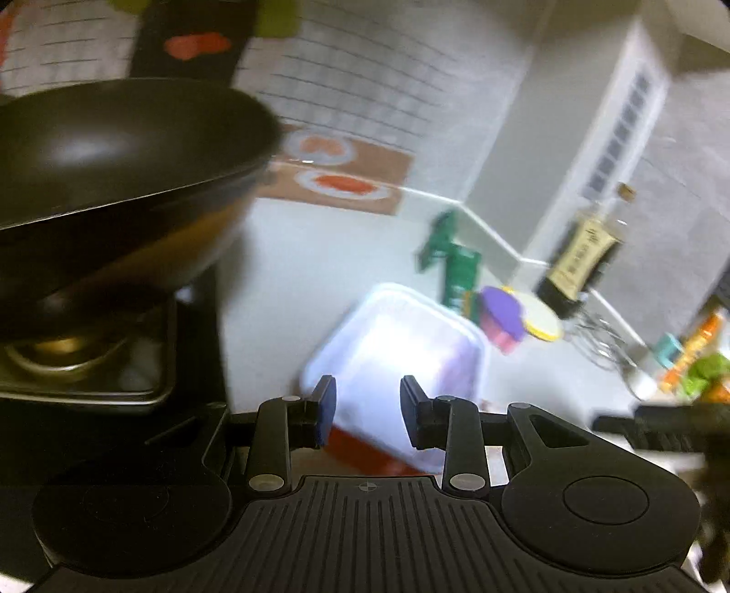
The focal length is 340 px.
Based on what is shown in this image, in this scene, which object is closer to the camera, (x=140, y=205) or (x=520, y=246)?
(x=140, y=205)

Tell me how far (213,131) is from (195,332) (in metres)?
0.184

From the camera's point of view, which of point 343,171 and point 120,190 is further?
point 343,171

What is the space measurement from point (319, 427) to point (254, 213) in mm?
419

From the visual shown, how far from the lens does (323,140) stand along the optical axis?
497mm

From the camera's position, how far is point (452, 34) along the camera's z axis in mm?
428

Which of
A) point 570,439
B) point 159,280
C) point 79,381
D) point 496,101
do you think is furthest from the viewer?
point 496,101

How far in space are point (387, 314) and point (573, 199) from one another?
1.372 ft

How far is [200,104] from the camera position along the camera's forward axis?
26.6cm

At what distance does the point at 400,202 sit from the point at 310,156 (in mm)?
192

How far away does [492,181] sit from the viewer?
2.005 feet

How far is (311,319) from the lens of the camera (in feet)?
1.096

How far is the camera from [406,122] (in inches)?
20.63

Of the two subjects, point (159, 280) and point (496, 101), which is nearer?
point (159, 280)

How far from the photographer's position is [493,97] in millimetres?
535

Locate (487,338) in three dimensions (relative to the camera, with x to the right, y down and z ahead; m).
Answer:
(0.154, 0.050, 0.420)

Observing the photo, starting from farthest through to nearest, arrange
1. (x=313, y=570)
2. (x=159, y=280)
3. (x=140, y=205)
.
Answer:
(x=159, y=280), (x=140, y=205), (x=313, y=570)

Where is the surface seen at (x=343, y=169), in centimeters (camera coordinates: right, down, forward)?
(-4.1, -21.8, 54.5)

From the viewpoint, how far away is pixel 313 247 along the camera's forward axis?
44.2 cm

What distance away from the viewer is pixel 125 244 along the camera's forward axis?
103 mm

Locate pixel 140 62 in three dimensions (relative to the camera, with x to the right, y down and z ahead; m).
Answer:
(-0.309, -0.322, 0.301)

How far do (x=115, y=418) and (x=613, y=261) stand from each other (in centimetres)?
78.2

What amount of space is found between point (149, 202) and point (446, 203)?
62.7 centimetres
